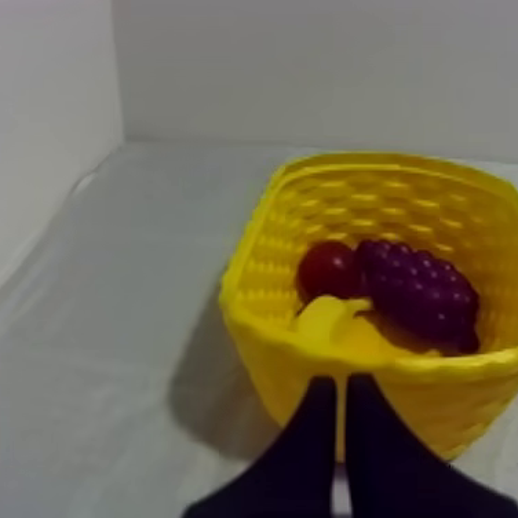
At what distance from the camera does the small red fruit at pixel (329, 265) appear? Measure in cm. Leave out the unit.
40.4
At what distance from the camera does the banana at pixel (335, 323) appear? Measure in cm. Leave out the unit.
38.2
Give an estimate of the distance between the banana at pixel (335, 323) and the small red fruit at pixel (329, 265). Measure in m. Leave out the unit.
0.047
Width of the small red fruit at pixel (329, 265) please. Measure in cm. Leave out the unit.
4.7
